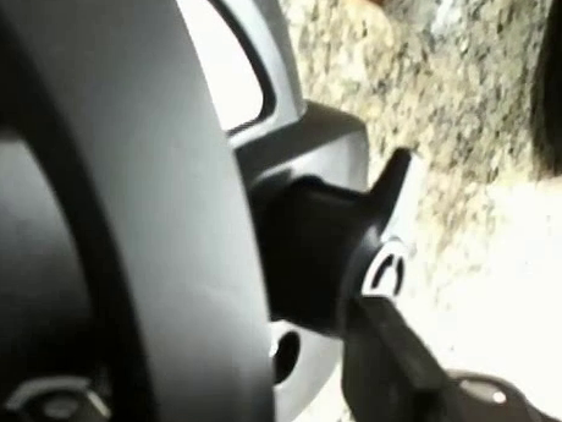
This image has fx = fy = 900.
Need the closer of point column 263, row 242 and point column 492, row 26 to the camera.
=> point column 263, row 242
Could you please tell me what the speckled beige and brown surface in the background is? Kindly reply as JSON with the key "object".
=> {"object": "stone-look countertop"}
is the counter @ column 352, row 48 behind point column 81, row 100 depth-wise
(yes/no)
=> Yes
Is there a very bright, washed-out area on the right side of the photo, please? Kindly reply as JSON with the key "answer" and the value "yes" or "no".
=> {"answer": "yes"}
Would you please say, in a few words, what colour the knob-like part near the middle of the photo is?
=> Mostly black
